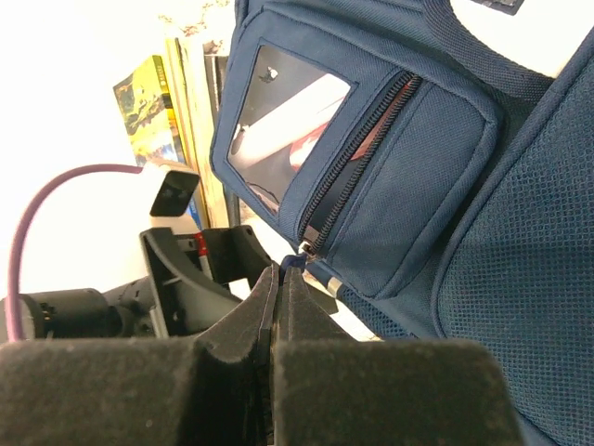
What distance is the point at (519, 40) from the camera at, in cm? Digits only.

13

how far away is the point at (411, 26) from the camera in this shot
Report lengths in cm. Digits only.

16

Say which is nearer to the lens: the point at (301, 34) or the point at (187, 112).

point at (301, 34)

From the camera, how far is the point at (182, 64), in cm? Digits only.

37

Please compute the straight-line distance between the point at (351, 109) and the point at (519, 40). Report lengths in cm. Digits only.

7

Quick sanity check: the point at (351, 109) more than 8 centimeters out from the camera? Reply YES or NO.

YES

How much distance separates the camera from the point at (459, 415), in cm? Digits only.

3

